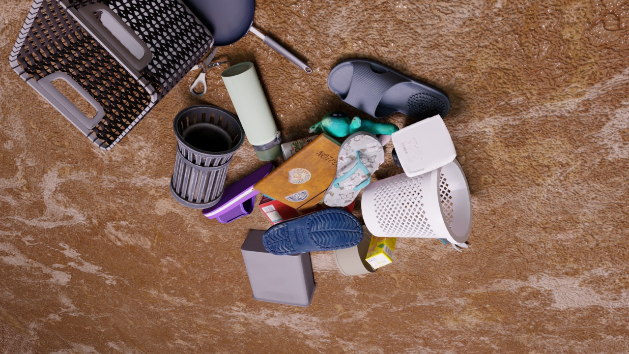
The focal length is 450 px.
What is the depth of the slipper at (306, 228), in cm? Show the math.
Opposite edges: (262, 238), (361, 224)
Real span parallel to the image plane ≈ 25.5 cm
Span in pixels = sqrt((361 - 262)^2 + (238 - 224)^2) = 100 px
Distance = focal length * real span / span in pixels = 450 * 25.5 / 100 = 114.8 cm
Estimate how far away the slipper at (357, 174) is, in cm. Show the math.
Opposite edges: (367, 132), (342, 207)
Real span parallel to the image plane ≈ 17.6 cm
Span in pixels = sqrt((367 - 342)^2 + (207 - 132)^2) = 79 px
Distance = focal length * real span / span in pixels = 450 * 17.6 / 79 = 100.3 cm
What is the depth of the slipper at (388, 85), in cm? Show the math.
Opposite edges: (333, 67), (444, 117)
Real span parallel to the image plane ≈ 25.1 cm
Span in pixels = sqrt((444 - 333)^2 + (117 - 67)^2) = 122 px
Distance = focal length * real span / span in pixels = 450 * 25.1 / 122 = 92.6 cm
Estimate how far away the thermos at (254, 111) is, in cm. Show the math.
Opposite edges: (234, 64), (273, 159)
Real span parallel to the image plane ≈ 23.9 cm
Span in pixels = sqrt((273 - 234)^2 + (159 - 64)^2) = 103 px
Distance = focal length * real span / span in pixels = 450 * 23.9 / 103 = 104.4 cm
